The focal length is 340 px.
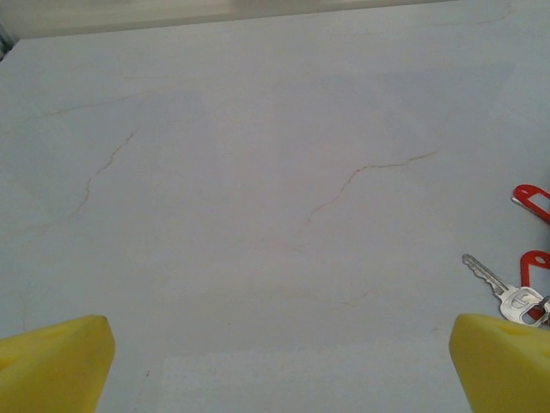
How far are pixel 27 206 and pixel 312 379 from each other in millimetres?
255

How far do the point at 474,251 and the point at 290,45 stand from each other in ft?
1.012

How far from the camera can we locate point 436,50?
1.231ft

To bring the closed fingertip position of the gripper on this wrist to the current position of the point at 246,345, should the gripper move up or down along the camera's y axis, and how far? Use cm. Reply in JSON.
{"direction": "down", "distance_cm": 4.5}

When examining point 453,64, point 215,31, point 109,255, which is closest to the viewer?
point 109,255

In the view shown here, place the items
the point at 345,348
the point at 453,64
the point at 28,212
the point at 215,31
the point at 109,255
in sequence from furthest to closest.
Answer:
the point at 215,31 > the point at 453,64 > the point at 28,212 > the point at 109,255 > the point at 345,348

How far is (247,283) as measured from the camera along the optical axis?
21.7cm

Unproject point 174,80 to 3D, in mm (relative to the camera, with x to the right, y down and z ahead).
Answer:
(-111, -138, 371)

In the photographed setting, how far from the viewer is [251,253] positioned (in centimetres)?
23.1

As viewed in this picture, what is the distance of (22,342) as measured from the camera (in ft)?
0.247

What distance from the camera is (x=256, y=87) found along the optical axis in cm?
35.3

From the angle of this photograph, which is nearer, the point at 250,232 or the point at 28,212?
the point at 250,232

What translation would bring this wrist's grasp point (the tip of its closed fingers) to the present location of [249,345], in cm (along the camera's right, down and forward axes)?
(-1.6, 4.5, 10.0)

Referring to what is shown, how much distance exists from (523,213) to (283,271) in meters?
0.175

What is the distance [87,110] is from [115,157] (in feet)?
0.296

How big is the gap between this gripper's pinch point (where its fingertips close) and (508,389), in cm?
5.3

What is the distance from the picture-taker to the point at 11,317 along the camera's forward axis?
0.698 ft

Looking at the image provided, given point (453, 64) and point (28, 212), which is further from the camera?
point (453, 64)

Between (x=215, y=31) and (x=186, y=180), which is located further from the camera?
(x=215, y=31)

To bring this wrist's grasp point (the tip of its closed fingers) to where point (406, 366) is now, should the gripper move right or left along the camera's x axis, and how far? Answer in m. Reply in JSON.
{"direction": "right", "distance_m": 0.070}

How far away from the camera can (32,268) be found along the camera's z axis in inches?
9.22

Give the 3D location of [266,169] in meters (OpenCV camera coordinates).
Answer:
(-0.007, -0.030, 0.278)

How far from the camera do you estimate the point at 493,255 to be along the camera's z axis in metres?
0.218

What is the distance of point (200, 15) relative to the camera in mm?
472

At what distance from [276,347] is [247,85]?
0.872 feet

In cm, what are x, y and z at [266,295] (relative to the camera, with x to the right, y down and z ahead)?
(-0.5, 5.6, 21.1)

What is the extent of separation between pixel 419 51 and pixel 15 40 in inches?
21.91
